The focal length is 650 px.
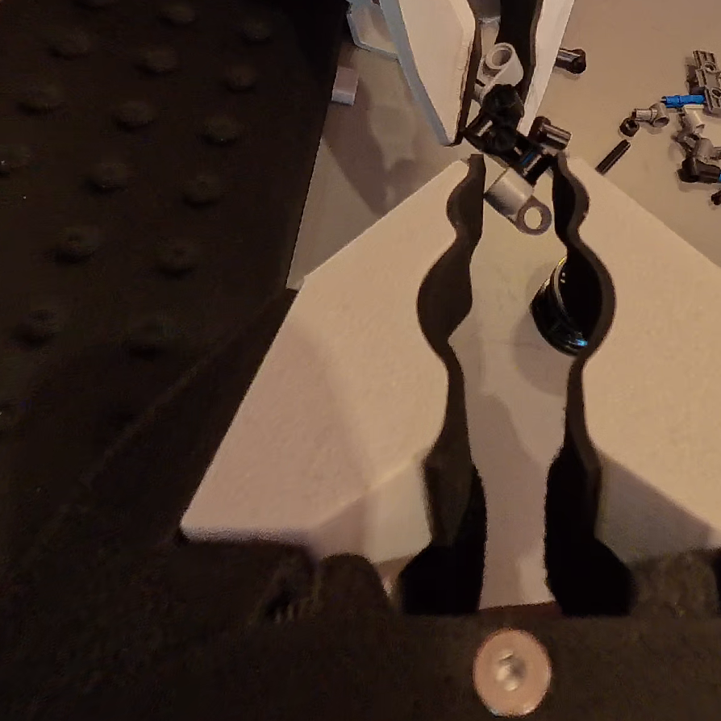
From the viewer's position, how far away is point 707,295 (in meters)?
0.08

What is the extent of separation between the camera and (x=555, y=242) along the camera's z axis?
22.1 centimetres

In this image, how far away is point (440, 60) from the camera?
137 millimetres

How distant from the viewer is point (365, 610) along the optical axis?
0.208ft
